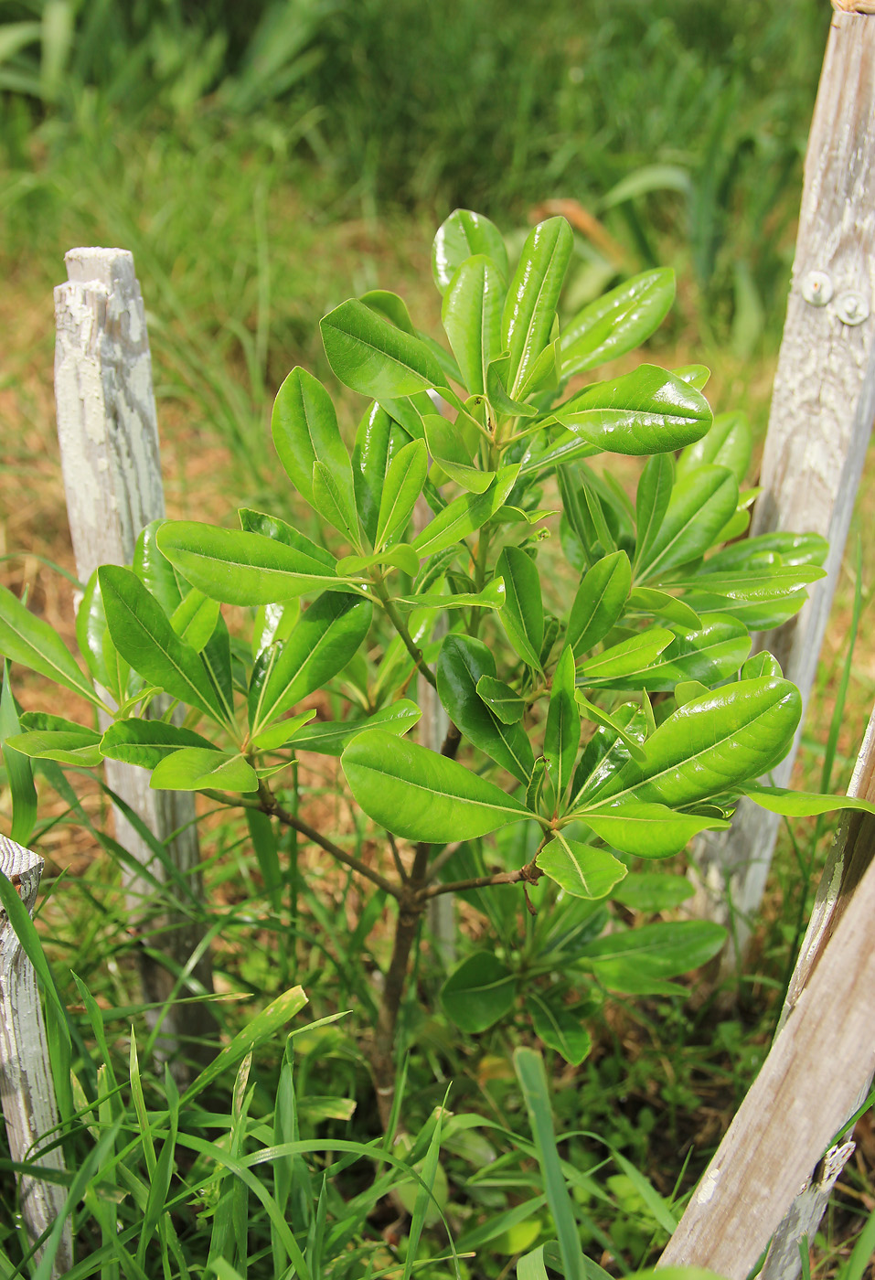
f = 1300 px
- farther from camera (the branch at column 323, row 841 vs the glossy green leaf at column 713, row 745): The branch
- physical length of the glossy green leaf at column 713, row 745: 8 centimetres
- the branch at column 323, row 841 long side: 7 centimetres
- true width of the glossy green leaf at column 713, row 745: 3 centimetres
